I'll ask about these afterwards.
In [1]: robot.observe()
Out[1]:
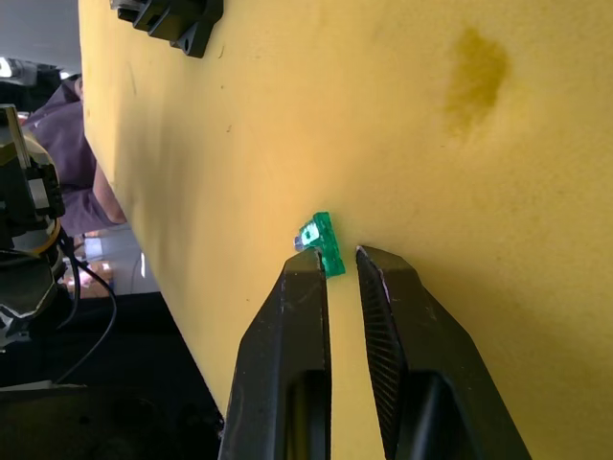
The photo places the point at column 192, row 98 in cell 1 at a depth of 7.5 inches.
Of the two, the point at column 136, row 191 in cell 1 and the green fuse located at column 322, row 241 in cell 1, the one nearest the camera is the green fuse located at column 322, row 241 in cell 1.
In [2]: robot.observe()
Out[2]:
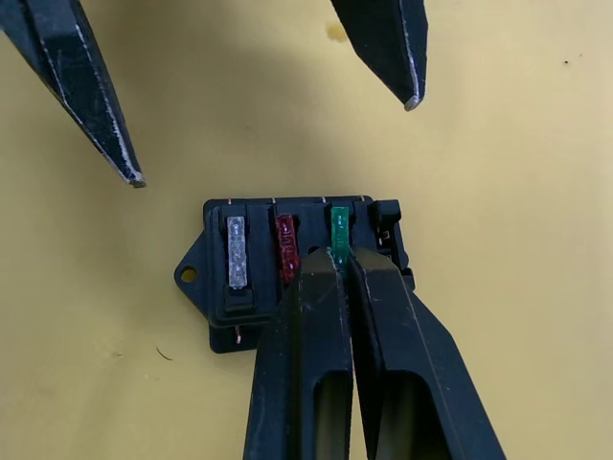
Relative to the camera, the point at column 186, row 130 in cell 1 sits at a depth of 7.9 inches.
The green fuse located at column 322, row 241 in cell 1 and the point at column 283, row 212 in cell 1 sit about 1.0 inches from each other.
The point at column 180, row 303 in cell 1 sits 9.3 inches from the camera.
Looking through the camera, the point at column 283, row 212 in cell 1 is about 5.1 inches away.
